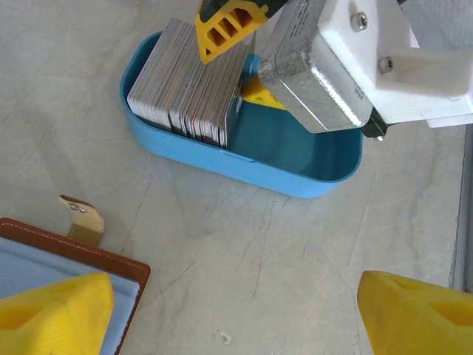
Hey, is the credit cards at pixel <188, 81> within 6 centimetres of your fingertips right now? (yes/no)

No.

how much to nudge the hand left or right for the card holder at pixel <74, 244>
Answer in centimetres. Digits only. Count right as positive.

-10.5

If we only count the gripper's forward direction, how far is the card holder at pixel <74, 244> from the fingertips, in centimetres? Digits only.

8.4

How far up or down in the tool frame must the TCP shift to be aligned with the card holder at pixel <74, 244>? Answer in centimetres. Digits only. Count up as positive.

-5.0

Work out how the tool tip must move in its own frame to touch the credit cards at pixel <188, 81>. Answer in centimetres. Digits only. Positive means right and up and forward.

(-3.0, 4.5, 14.0)

